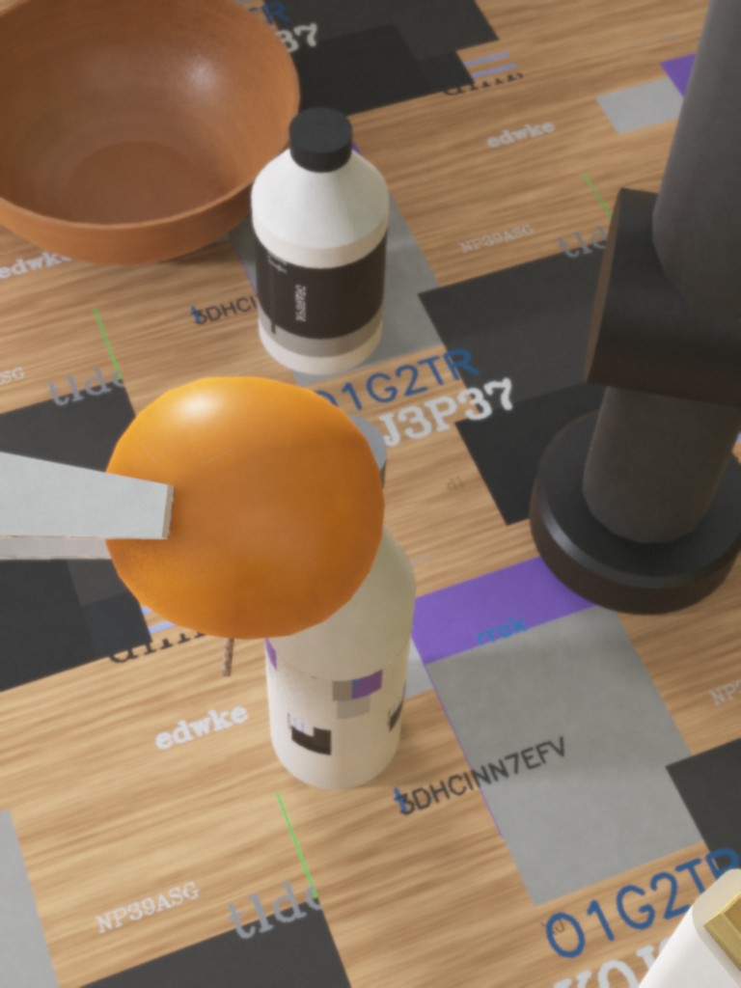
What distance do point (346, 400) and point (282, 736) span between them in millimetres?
211

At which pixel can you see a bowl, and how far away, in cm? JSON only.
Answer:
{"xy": [137, 123], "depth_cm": 89.1}

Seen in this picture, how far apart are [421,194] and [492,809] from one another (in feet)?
1.238

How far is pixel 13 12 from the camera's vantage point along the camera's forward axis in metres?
0.841

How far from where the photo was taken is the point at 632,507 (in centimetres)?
69.2

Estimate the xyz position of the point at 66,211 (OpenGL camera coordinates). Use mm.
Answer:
(-174, 162, -855)

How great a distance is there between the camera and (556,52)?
37.24 inches

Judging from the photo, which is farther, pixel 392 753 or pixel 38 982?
pixel 392 753

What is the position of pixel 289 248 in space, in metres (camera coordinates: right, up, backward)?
(-0.039, 0.119, -0.724)

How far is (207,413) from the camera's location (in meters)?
0.367

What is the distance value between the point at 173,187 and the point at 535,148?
0.219 m

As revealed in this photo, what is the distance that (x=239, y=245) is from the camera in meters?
0.852

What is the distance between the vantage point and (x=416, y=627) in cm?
72.4

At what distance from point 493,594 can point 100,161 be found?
0.358m

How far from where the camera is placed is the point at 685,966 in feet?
0.955

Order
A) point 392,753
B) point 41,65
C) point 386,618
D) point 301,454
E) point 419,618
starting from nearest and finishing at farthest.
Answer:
point 301,454 < point 386,618 < point 392,753 < point 419,618 < point 41,65

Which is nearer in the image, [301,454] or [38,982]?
[301,454]

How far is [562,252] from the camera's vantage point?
33.71 inches
